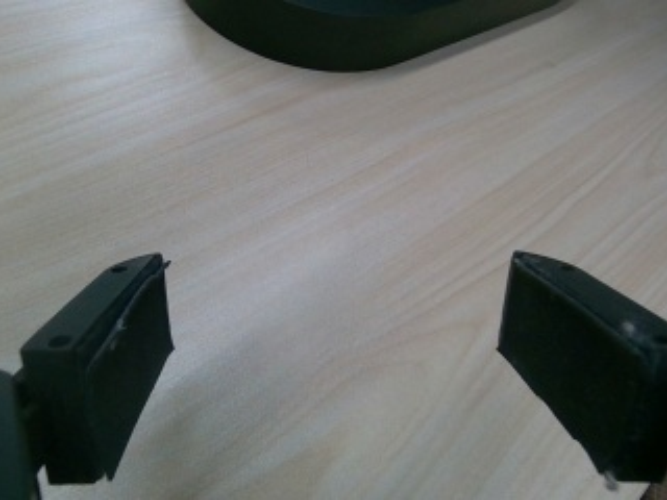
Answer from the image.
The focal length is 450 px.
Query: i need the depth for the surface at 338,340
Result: 0.153 meters
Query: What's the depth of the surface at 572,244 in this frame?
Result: 0.202 meters
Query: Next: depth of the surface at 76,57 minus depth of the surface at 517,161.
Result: -0.036 meters
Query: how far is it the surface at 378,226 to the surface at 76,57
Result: 0.148 meters
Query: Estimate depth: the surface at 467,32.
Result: 0.258 meters
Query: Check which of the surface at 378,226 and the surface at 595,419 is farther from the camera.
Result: the surface at 378,226
